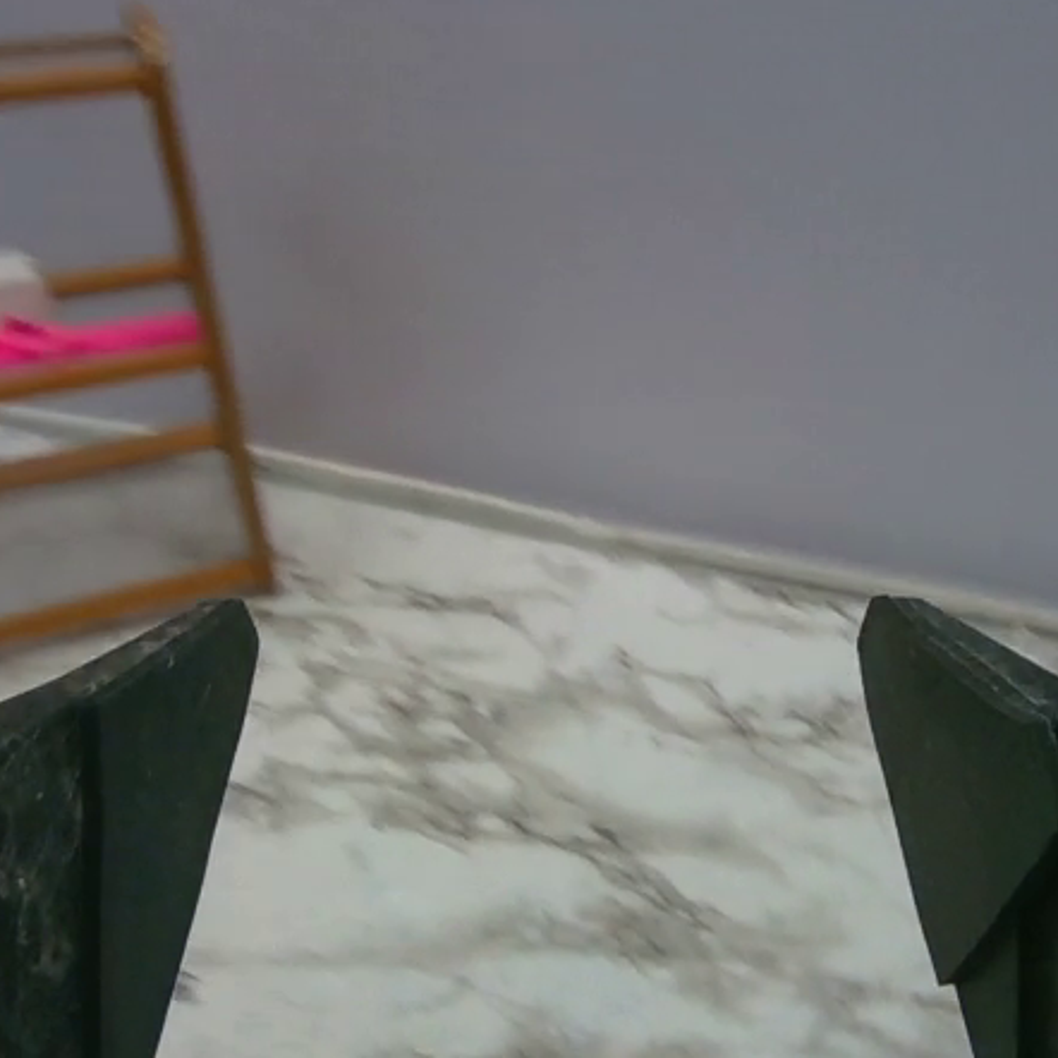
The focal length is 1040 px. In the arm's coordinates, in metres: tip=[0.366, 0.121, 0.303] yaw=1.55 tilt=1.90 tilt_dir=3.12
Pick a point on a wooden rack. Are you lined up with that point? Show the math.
Wooden rack: pixel (183, 199)
Going straight down, the gripper lands: below the picture
Gap right in the picture ≈ -0.189 m
Gap up in the picture ≈ 0.369 m
Picture right, in the arm's axes = (cos(yaw), sin(yaw)) = (cos(1.55), sin(1.55)) = (0.021, 1.000)
Picture up, in the arm's axes = (-sin(yaw), cos(yaw)) = (-1.000, 0.021)
Move = gap right × picture right + gap up × picture up = -0.189 × (0.021, 1.000) + 0.369 × (-1.000, 0.021) = (-0.373, -0.181) m
Goal = tip + move = (0.366, 0.121) + (-0.373, -0.181) = (-0.007, -0.060) m
Distance to move = √((-0.373)² + (-0.181)²) = 0.415 m
Lined up (within 0.02 m)? 0.415 ≥ 0.02, so no
